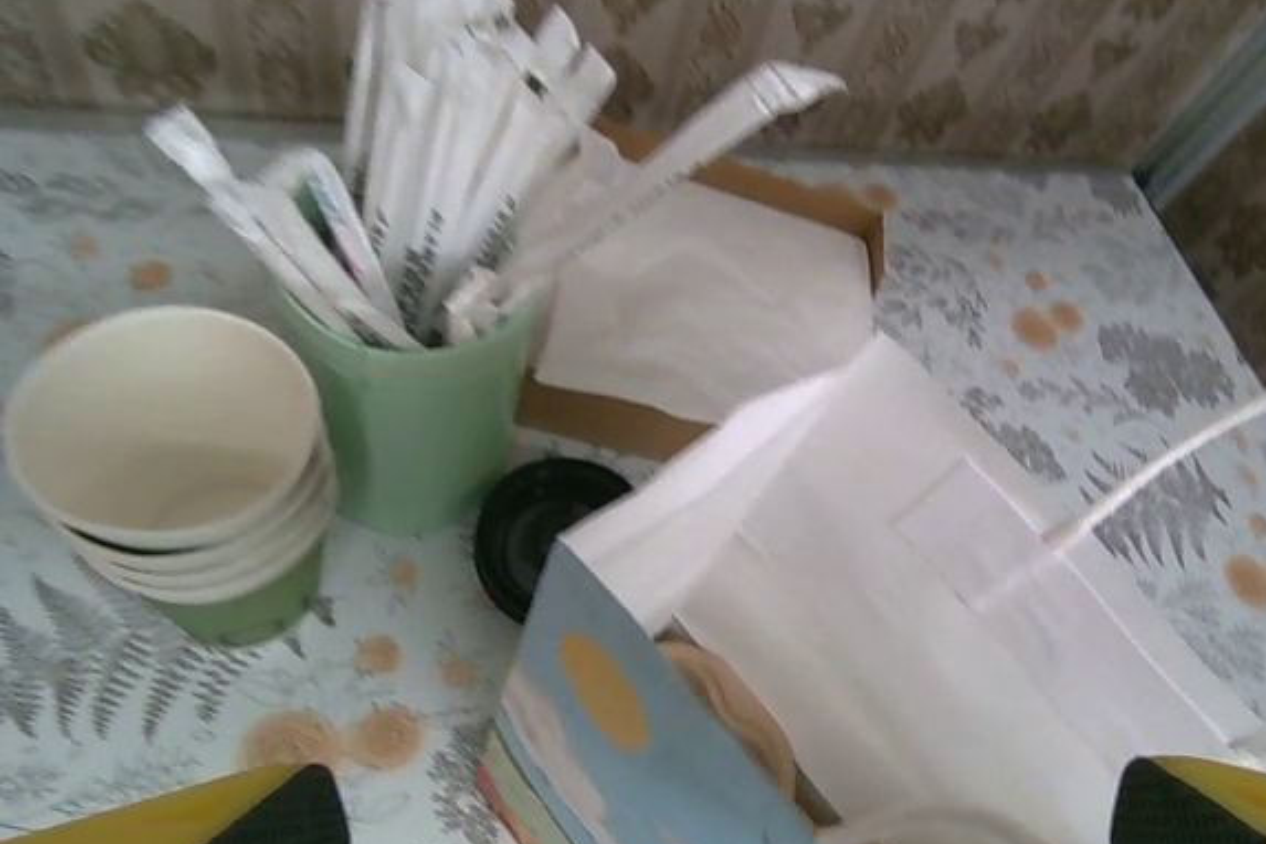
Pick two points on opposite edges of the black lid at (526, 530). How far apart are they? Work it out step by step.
Physical size ≈ 8.3 cm
Opposite edges: (483, 584), (585, 460)
Size in pixels = √((585 − 483)² + (584 − 460)²) = 161 px
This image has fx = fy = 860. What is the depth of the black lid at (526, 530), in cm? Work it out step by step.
Distance = focal length × physical size ÷ size in pixels = 860 × 8.3 ÷ 161 = 44.3 cm
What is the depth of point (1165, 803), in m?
0.084
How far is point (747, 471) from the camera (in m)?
0.241
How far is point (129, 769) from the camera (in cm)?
35.9
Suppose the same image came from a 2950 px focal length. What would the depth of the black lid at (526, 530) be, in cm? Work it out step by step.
Distance = focal length × physical size ÷ size in pixels = 2950 × 8.3 ÷ 161 = 152.1 cm
